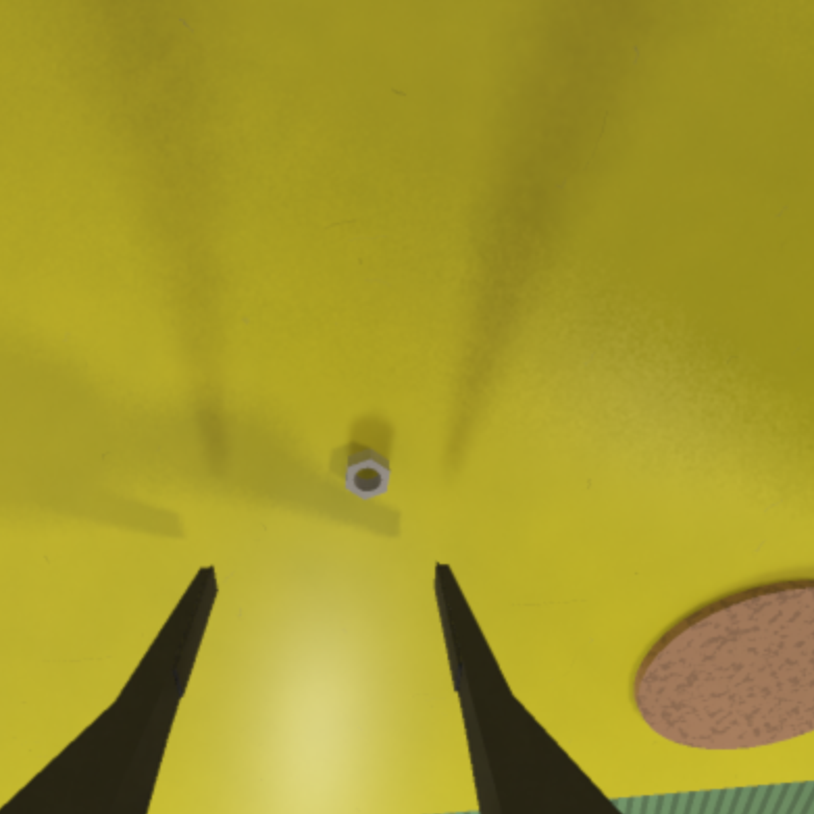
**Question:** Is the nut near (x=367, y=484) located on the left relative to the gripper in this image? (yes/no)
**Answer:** No

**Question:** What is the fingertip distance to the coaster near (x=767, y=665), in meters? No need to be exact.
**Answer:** 0.18 meters

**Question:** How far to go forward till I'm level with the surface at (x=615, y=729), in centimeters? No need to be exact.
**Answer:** 2 centimeters

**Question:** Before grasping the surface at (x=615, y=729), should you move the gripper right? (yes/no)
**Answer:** Yes

